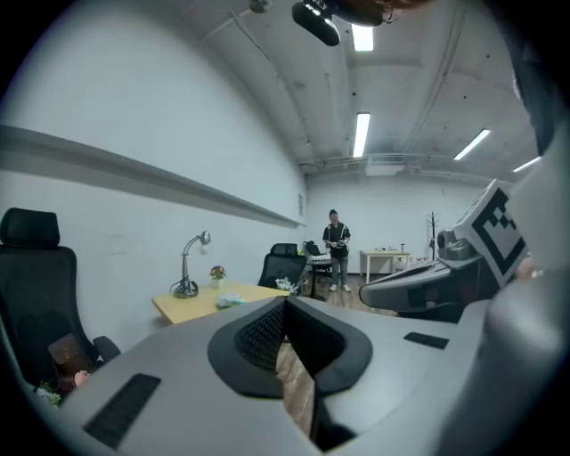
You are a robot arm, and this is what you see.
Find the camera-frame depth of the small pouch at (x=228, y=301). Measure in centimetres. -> 50.8 cm
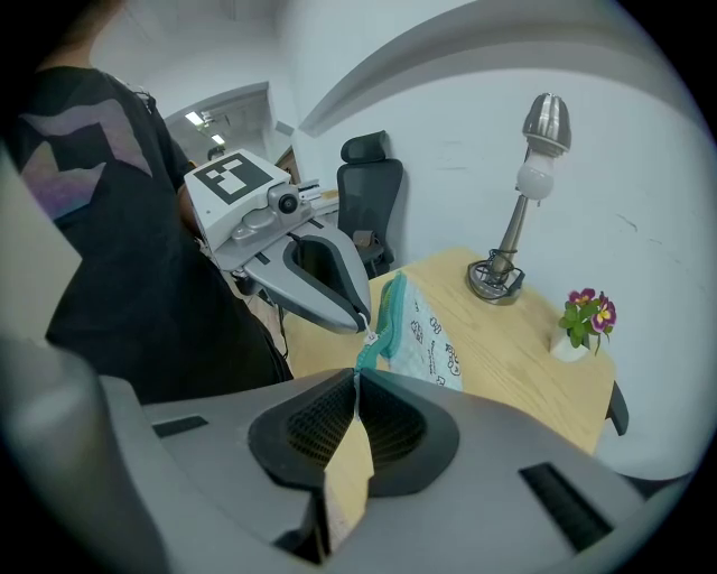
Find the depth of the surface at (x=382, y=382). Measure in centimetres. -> 8.7 cm
